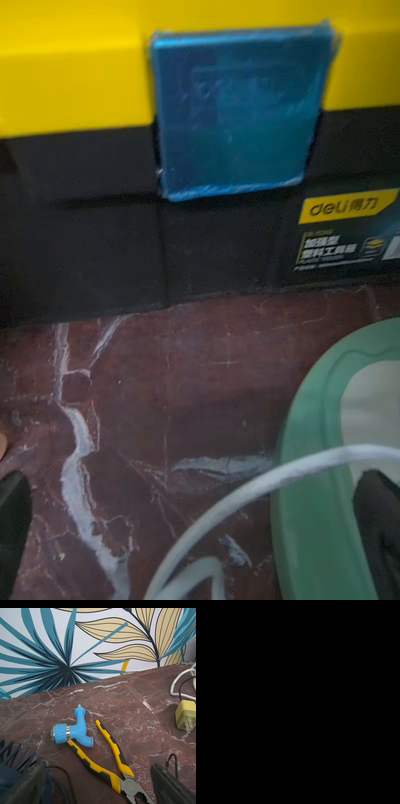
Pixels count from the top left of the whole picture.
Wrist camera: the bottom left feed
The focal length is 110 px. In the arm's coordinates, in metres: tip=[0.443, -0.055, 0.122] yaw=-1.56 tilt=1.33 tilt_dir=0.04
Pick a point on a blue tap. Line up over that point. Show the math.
Blue tap: pixel (75, 730)
Where the gripper would land: (103, 799)
Offset right in the picture ~ -0.052 m
Offset up in the picture ~ 0.101 m
Picture right, in the arm's axes = (cos(yaw), sin(yaw)) = (cos(-1.56), sin(-1.56)) = (0.011, -1.000)
Picture up, in the arm's axes = (-sin(yaw), cos(yaw)) = (1.000, 0.011)
Move = offset right * picture right + offset up * picture up = -0.052 * (0.011, -1.000) + 0.101 * (1.000, 0.011) = (0.100, 0.053) m
Target = tip + move = (0.443, -0.055) + (0.100, 0.053) = (0.543, -0.002) m
Distance to move = sqrt(0.100**2 + 0.053**2) = 0.113 m
Lined up before the move (within 0.02 m)? 0.113 >= 0.02, so no
